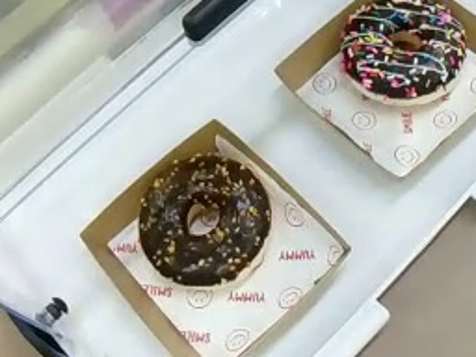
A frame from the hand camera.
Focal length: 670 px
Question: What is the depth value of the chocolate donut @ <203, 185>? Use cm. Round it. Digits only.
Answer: 46

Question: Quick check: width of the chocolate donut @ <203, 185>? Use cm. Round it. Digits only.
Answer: 9

